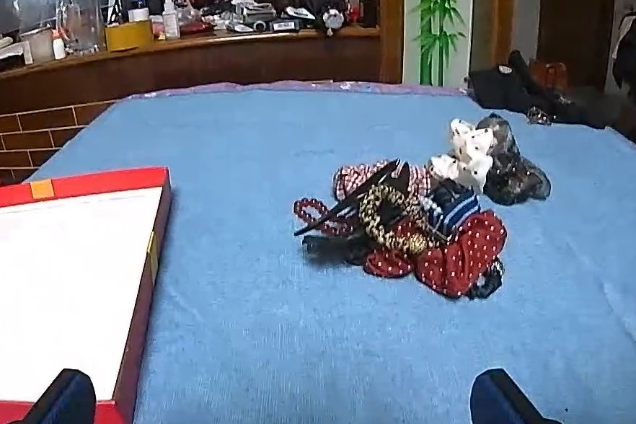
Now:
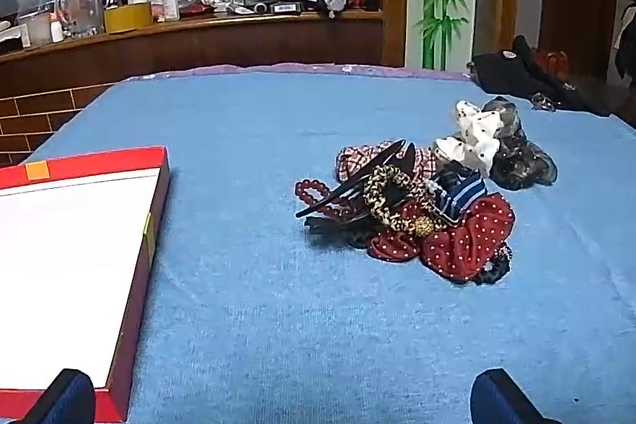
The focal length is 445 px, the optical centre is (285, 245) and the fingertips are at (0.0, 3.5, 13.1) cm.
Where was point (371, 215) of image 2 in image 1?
[367, 234]
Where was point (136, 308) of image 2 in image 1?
[140, 325]
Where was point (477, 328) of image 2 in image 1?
[469, 341]
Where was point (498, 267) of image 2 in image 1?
[490, 282]
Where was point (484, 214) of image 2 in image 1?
[477, 231]
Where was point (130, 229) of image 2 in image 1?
[133, 248]
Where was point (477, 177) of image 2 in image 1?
[470, 194]
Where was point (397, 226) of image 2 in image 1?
[392, 243]
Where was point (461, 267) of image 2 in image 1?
[453, 282]
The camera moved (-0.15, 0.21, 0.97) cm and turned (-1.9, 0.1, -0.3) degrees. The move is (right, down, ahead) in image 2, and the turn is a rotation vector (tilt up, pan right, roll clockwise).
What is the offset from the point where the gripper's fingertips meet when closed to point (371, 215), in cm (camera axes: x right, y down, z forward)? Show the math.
Match in image 1: (367, 234)
Lens distortion: small
Corrected for the turn = (367, 234) rotated by (1.9, -0.1, 0.3) degrees = (366, 220)
Disparity in x = 366 - 371 = -5 px, too small to triangulate
Estimated depth ≈ 29.2 cm
Right of the camera ≈ 5.8 cm
Down from the camera ≈ -2.0 cm
Offset = (right, down, depth) - fingertips = (5.8, -2.0, 29.2) - (0.0, 3.5, 13.1) = (5.8, -5.5, 16.1) cm
Between the fingers? no
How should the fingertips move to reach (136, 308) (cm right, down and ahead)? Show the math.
Match in image 1: (140, 325)
Lens distortion: small
Corrected for the turn = (140, 325) rotated by (1.9, -0.1, 0.3) degrees = (140, 309)
Disparity in x = 140 - 136 = 4 px, too small to triangulate
Estimated depth ≈ 25.3 cm
Right of the camera ≈ -8.9 cm
Down from the camera ≈ 3.7 cm
Offset = (right, down, depth) - fingertips = (-8.9, 3.7, 25.3) - (0.0, 3.5, 13.1) = (-8.9, 0.2, 12.2) cm
Between the fingers? no
